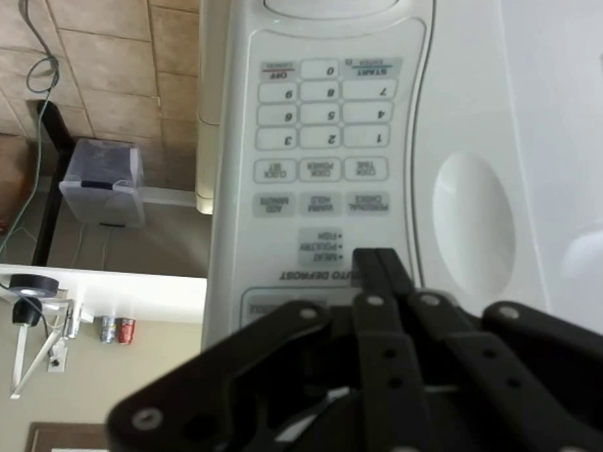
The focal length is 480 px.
Is pixel (x=160, y=255) farther from the camera than pixel (x=431, y=429), or is it the other way around?
Pixel (x=160, y=255)
Give a pixel on a control panel, and its distance along the optical axis in feet. Answer "missing" if you can't see it.
(x=321, y=187), 0.6 ft
Give a pixel on the auto defrost label, and its distance along the optical axis in feet. Answer "missing" if you can't see it.
(x=312, y=276), 0.6 ft
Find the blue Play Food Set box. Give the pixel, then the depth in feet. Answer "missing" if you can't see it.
missing
Using depth, how far is pixel (x=154, y=217) from pixel (x=127, y=321)? (in feet)
1.8 ft
